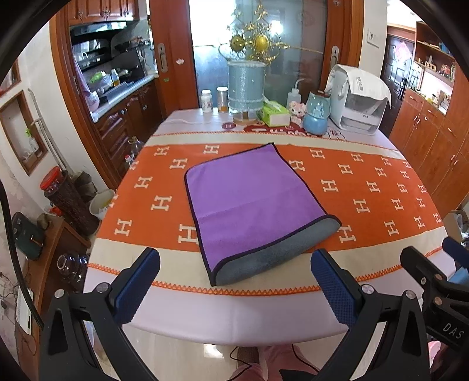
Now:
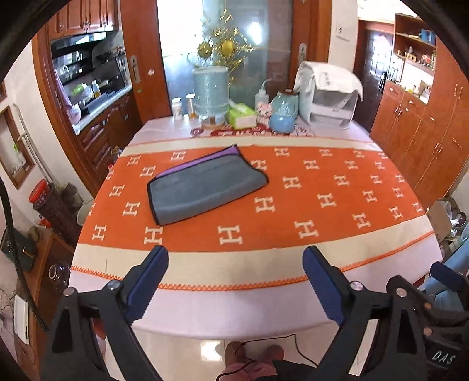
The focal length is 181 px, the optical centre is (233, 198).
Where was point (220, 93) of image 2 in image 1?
[256, 88]
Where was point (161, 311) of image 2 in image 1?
[198, 317]
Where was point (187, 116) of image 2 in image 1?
[216, 109]
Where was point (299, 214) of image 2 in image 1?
[338, 218]
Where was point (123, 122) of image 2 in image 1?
[142, 113]
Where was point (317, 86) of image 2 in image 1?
[350, 90]
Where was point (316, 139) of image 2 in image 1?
[348, 143]
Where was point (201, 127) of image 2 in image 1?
[233, 121]
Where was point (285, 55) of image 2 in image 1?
[317, 56]
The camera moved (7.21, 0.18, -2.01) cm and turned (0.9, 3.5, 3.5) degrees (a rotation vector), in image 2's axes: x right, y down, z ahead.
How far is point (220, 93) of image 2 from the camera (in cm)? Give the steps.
In image 1: (256, 88)
Lens distortion: too large to triangulate
Depth ≈ 58.4 cm
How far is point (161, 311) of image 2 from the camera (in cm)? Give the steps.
In image 1: (198, 317)
Lens distortion: too large to triangulate
Depth ≈ 27.2 cm
